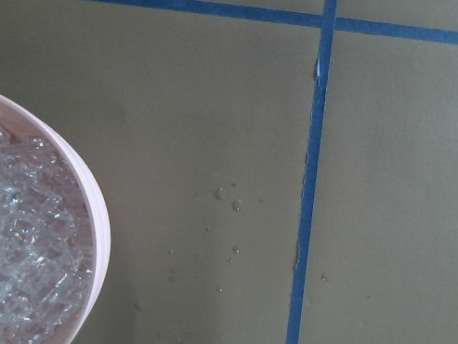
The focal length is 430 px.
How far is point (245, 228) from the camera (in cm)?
35.5
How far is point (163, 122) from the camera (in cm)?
34.8
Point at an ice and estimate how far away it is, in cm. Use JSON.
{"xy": [42, 238], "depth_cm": 30.6}
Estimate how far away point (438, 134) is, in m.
0.356
